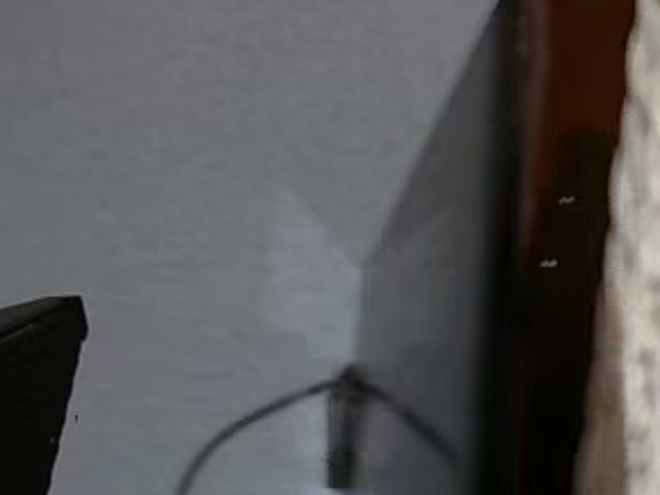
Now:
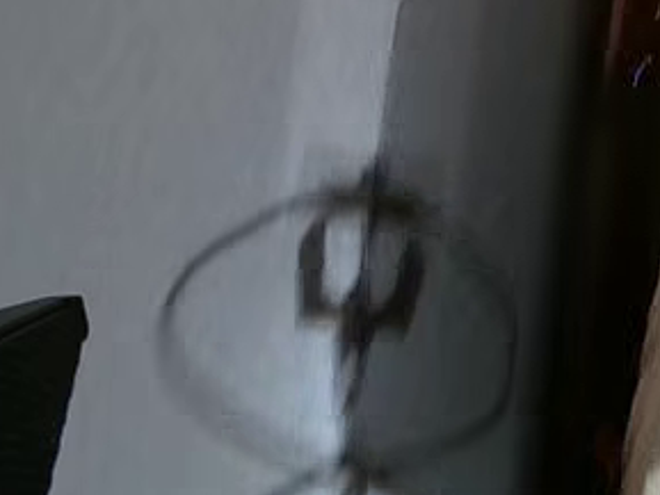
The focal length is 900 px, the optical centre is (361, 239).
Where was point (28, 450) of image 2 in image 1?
on the gripper
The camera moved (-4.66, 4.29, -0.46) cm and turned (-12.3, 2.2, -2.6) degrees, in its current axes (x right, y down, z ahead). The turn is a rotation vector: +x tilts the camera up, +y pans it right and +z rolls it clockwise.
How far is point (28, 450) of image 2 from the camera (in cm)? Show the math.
In image 1: it moves with the camera, so can't triangulate
Depth by eye ≈ 9.4 cm
